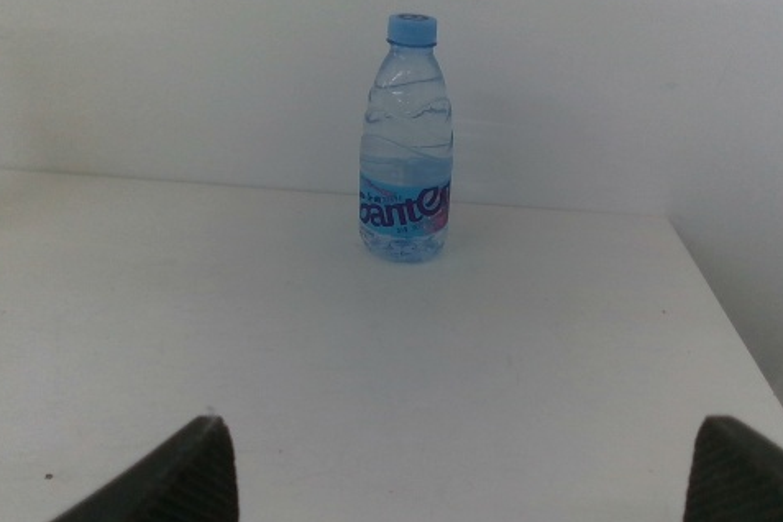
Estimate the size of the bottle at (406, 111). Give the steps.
Real size ≈ 16.8 cm
Opposite edges: (406, 13), (406, 261)
Size in the image = 261 − 13 = 248 px
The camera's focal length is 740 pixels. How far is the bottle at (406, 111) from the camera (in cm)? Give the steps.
Distance = focal length × real size ÷ size in the image = 740 × 16.8 ÷ 248 = 50.1 cm
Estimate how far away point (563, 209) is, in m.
0.653
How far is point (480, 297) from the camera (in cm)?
50.5
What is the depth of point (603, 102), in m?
0.604
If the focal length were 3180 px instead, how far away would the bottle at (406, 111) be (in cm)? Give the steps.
Distance = focal length × real size ÷ size in the image = 3180 × 16.8 ÷ 248 = 215.4 cm
